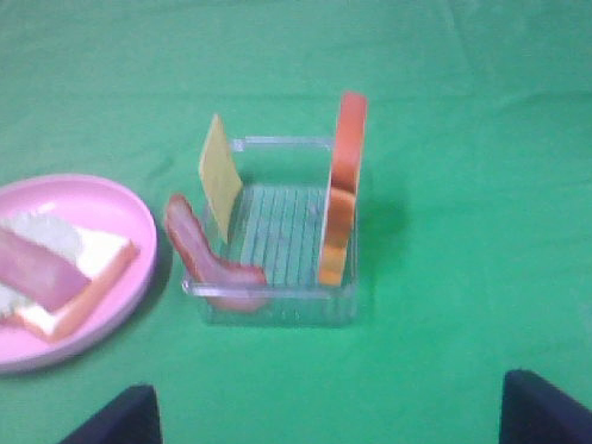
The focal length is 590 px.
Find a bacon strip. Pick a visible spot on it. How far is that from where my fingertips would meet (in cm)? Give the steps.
Where the fingertips would meet: at (322, 419), depth ≈ 12.0 cm
Bacon strip: at (18, 262), depth ≈ 49.6 cm
Forward = object depth - fingertip depth = 49.6 - 12.0 = 37.6 cm
Right of the fingertips ≈ -25.1 cm
Down from the fingertips ≈ -3.3 cm
Total distance = sqrt(forward^2 + right^2 + down^2) = sqrt(37.6^2 + (-25.1)^2 + (-3.3)^2) = 45.3 cm
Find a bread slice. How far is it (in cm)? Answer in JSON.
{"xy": [108, 252], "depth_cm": 50.6}
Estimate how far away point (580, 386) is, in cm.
42.6
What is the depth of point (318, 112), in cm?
68.5
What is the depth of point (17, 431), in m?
0.420
